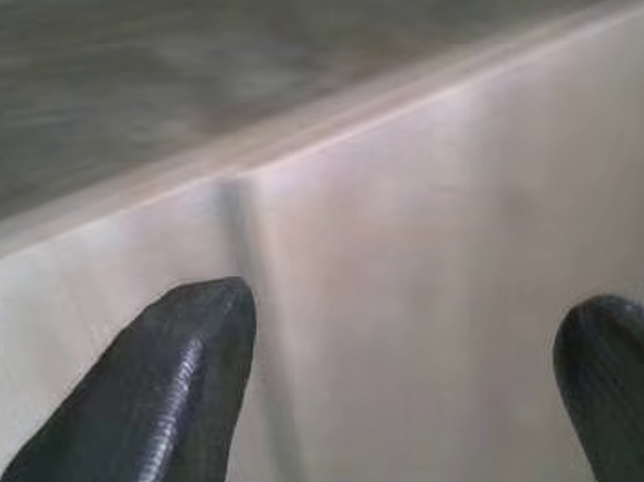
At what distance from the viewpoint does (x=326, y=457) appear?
443mm

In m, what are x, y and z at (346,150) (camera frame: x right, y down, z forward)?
(0.012, -0.043, 0.352)

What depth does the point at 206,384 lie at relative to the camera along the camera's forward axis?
0.249 feet

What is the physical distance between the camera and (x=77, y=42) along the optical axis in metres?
0.260

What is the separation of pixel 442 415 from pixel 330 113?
253 mm

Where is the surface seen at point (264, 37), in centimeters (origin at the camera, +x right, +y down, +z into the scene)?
(-2.4, -8.3, 30.3)

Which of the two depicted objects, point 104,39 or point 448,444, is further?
point 448,444

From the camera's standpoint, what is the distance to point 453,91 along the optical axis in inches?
14.95

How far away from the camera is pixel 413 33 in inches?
13.75

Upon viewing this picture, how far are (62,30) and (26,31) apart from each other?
0.012 m

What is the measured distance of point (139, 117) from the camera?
285 millimetres

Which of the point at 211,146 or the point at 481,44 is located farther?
the point at 481,44

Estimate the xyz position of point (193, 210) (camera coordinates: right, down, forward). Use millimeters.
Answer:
(-55, -13, 318)

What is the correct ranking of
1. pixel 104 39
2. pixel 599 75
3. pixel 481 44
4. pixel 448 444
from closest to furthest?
pixel 104 39 < pixel 481 44 < pixel 599 75 < pixel 448 444

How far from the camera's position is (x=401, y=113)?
363 mm

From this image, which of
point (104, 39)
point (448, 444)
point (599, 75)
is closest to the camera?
point (104, 39)

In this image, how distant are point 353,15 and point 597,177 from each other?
0.815ft

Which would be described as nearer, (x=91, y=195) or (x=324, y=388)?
(x=91, y=195)

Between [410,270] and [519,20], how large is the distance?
0.485 ft

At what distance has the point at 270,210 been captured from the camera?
0.340 metres

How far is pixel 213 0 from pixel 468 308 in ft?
0.864

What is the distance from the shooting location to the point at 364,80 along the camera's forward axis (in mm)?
344

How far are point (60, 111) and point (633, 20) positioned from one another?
351mm
